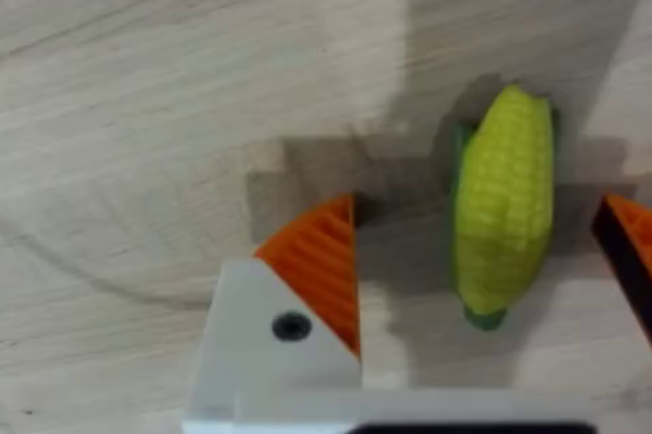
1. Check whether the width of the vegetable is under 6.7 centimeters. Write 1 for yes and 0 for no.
1
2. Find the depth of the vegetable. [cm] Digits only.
16.6
